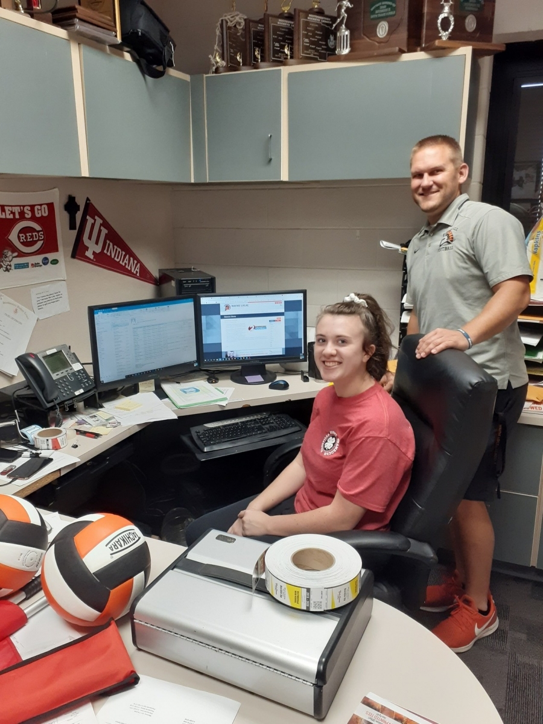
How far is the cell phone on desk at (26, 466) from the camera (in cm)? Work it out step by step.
Edges: (12, 480), (50, 457)
Actual size across the line of sight ≈ 13.3 cm
Apparent size = √((50 − 12)² + (480 − 457)²) = 44 px
Focal length ≈ 540 px
Distance = focal length × actual size / apparent size = 540 × 13.3 / 44 = 163.2 cm
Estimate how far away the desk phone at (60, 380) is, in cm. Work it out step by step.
Edges: (16, 358), (95, 392)
Actual size across the line of sight ≈ 32.1 cm
Apparent size = √((95 − 16)² + (392 − 358)²) = 86 px
Distance = focal length × actual size / apparent size = 540 × 32.1 / 86 = 201.6 cm
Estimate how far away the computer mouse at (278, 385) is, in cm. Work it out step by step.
Edges: (268, 385), (289, 385)
Actual size across the line of sight ≈ 9.1 cm
Apparent size = 289 − 268 = 21 px
Distance = focal length × actual size / apparent size = 540 × 9.1 / 21 = 234.0 cm
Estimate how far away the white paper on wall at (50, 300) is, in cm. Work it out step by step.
Edges: (31, 304), (68, 294)
Actual size across the line of sight ≈ 16.6 cm
Apparent size = √((68 − 31)² + (304 − 294)²) = 38 px
Distance = focal length × actual size / apparent size = 540 × 16.6 / 38 = 235.9 cm
